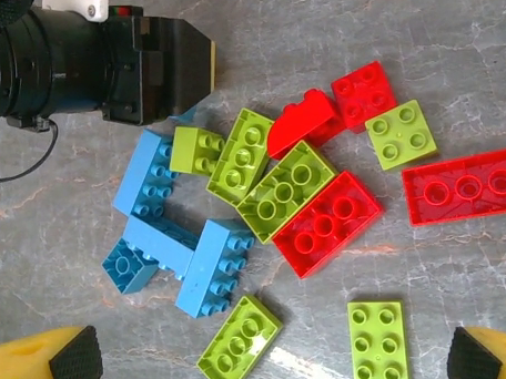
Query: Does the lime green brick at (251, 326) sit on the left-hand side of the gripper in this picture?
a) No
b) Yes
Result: b
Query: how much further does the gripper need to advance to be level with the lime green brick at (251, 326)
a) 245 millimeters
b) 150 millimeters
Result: b
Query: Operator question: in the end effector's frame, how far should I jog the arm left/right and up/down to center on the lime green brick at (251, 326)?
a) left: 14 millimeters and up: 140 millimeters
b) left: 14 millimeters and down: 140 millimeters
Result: b
